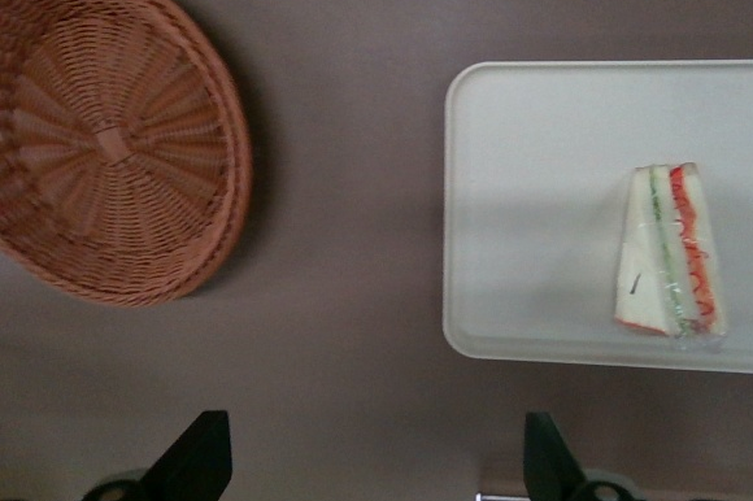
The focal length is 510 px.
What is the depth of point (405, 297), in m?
0.485
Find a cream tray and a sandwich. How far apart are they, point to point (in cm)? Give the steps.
Cream tray: at (534, 173), depth ≈ 43.2 cm
Sandwich: at (669, 269), depth ≈ 38.9 cm
Difference across the image ≈ 12.5 cm
Depth difference = 43.2 − 38.9 = 4.3 cm
Distance = √(difference across the image² + depth difference²) = √(12.5² + 4.3²) = 13.2 cm
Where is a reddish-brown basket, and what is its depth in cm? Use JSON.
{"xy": [112, 134], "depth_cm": 45.7}
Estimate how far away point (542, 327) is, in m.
0.474
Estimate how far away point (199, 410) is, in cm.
56.0
